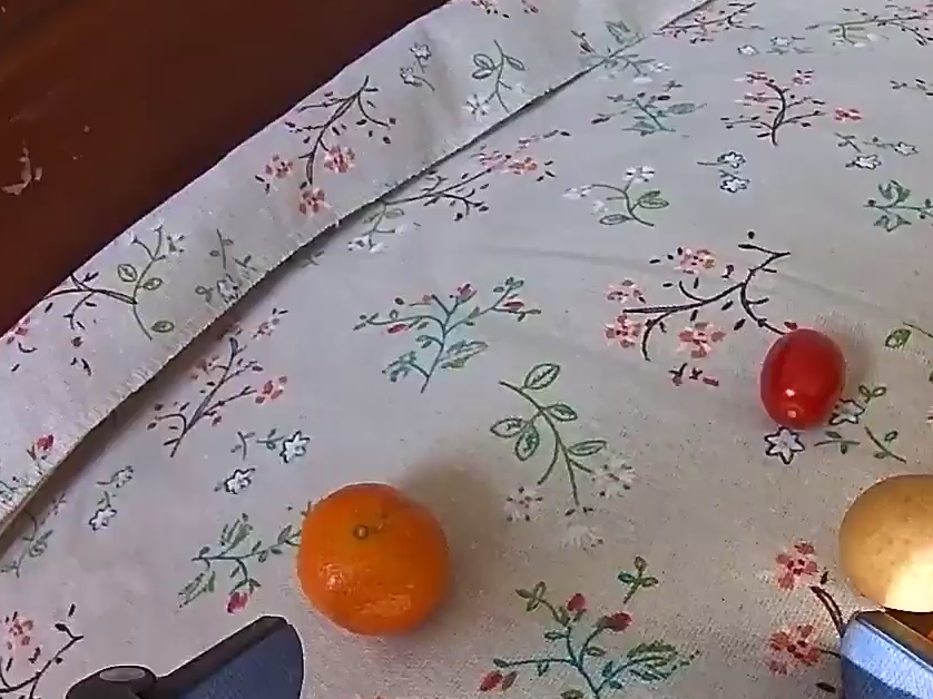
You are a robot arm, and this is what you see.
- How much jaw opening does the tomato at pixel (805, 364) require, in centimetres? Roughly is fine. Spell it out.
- two centimetres
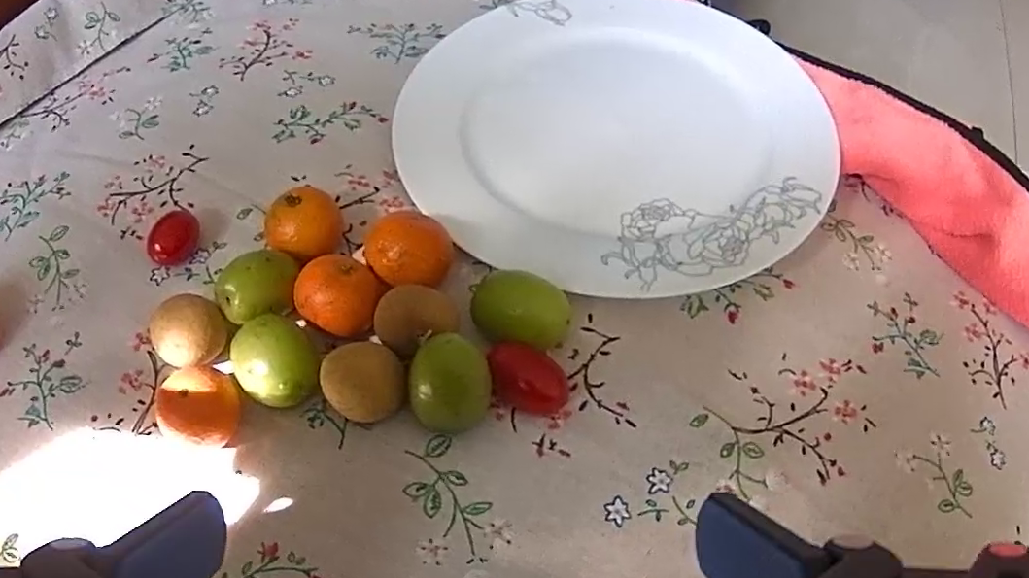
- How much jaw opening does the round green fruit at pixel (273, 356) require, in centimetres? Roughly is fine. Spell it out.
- three centimetres
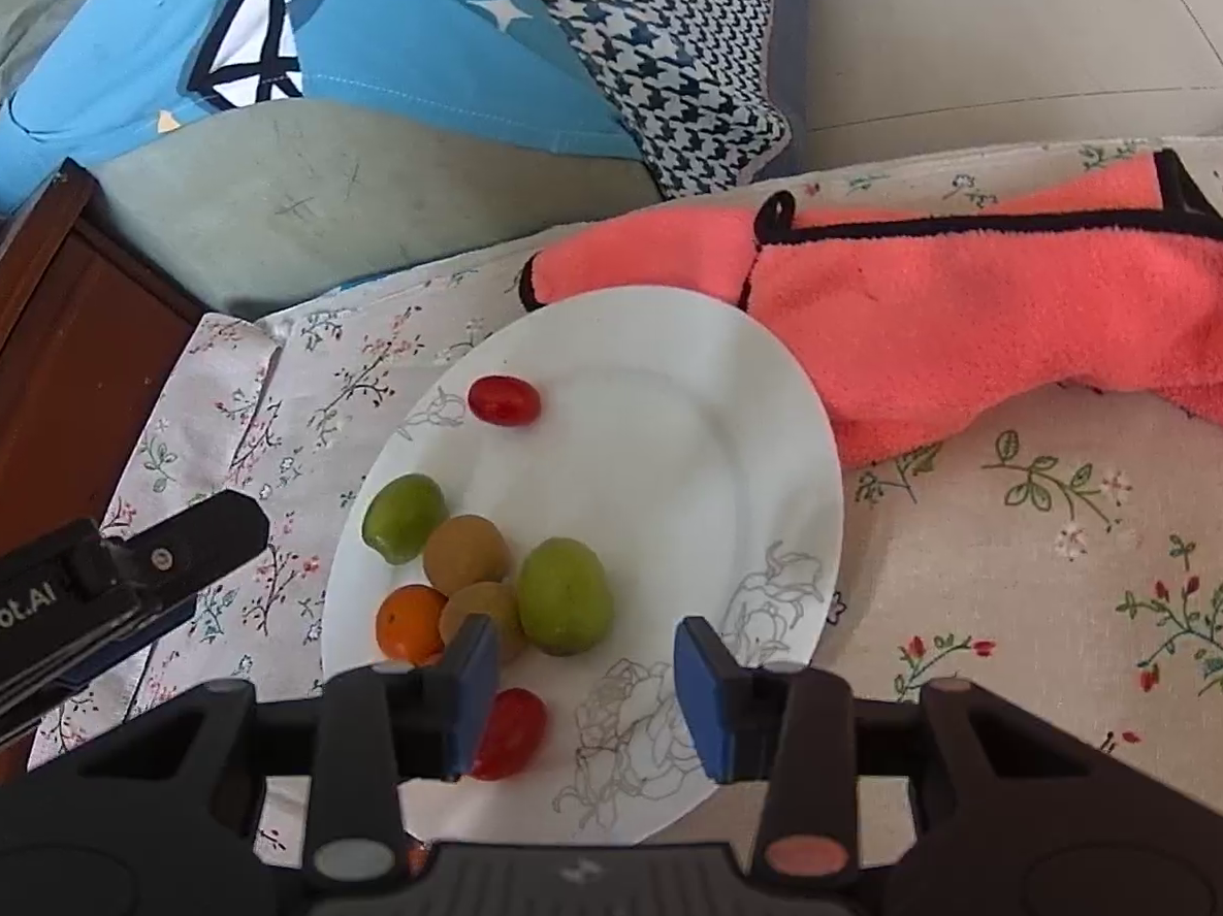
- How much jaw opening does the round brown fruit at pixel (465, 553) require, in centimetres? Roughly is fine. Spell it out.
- three centimetres
